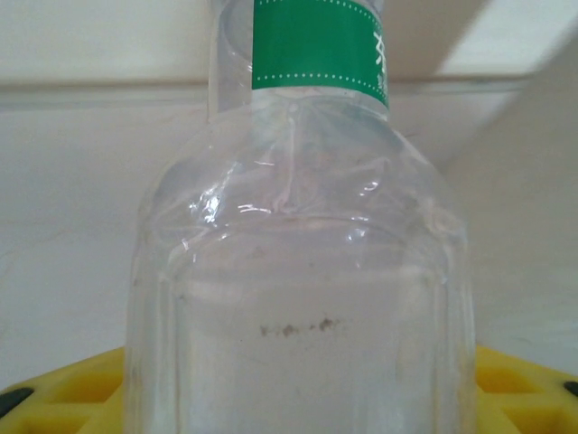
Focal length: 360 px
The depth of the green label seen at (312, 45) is 5.6 inches.
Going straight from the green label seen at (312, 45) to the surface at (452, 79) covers 16.9 inches.
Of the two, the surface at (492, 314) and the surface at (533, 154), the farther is the surface at (492, 314).
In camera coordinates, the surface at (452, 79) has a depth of 19.3 inches.
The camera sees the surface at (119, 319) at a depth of 11.3 inches.
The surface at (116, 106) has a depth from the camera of 14.7 inches.
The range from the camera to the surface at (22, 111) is 13.8 inches.
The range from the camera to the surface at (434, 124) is 17.5 inches.
